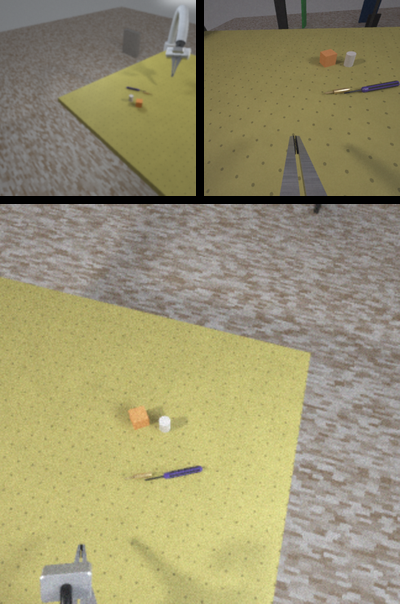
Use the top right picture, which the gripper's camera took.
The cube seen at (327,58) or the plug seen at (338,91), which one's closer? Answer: the plug
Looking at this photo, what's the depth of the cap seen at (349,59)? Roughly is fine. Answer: ~31cm
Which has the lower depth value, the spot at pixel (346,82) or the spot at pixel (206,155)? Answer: the spot at pixel (206,155)
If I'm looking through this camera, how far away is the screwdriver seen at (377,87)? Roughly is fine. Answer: ~25cm
